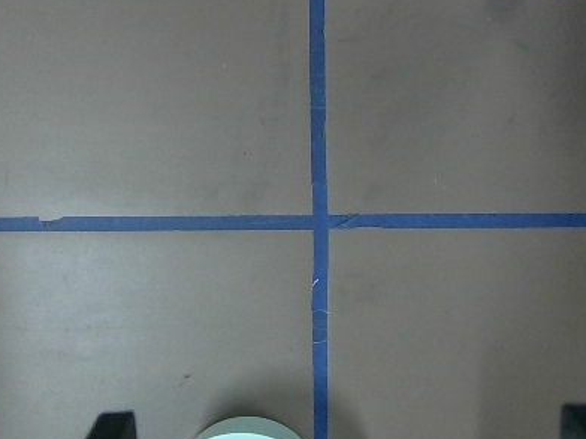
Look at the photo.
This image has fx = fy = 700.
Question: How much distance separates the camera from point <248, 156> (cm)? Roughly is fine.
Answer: 46

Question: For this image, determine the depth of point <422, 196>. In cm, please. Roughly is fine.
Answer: 46

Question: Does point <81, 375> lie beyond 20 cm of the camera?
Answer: Yes.

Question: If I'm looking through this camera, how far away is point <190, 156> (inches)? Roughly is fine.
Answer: 18

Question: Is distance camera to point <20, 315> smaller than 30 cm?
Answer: No.

